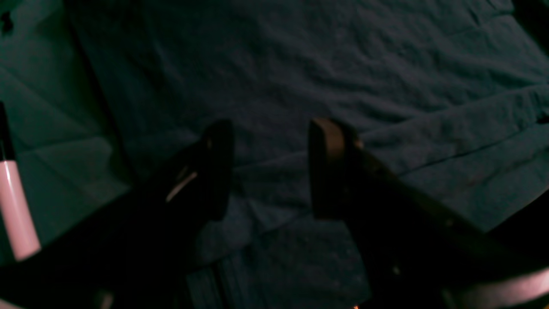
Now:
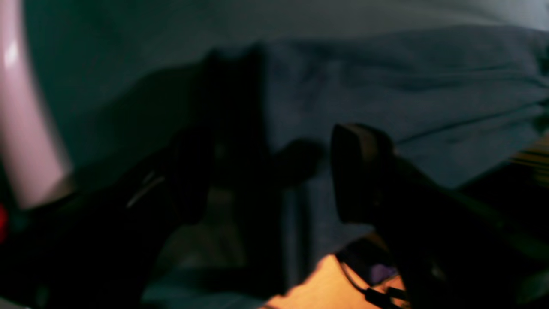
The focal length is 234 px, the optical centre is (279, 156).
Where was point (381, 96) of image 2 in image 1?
[307, 186]
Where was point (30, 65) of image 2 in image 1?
[42, 233]
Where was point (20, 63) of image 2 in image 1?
[35, 234]
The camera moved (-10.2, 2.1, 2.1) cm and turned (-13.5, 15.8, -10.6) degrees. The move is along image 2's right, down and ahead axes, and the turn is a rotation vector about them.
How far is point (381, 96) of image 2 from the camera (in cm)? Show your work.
Same point in image 1: (307, 186)
Lens distortion: small
Corrected for the turn = (307, 186) rotated by (13.5, -15.8, 10.6) degrees = (241, 129)
Disparity in x = 241 - 381 = -140 px
Pixels from centre = 241 - 279 = -38 px
Depth = (focal length · move right - pixels from centre · move ahead) / disparity = (234 · (-10.2) - (-38) · 2.1) / (-140) = (-2386.8 - (-79.8)) / (-140) = -2307 / (-140) = 16.5 cm
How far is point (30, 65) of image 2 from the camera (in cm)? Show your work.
Same point in image 1: (42, 233)
Lens distortion: too large to triangulate
Estimated depth ≈ 8.5 cm
